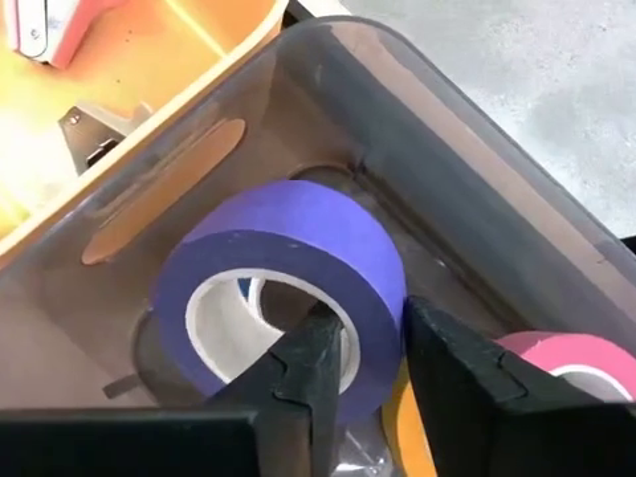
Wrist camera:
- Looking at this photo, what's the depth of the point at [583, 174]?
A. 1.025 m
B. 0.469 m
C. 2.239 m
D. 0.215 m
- A
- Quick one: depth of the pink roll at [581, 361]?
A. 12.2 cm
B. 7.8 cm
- A
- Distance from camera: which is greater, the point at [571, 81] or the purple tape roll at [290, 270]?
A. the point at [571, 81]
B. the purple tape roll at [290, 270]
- A
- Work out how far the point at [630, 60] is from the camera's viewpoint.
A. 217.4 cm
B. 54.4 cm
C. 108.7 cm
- C
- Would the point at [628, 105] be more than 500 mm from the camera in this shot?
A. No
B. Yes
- B
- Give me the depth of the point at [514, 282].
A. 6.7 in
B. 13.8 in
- A
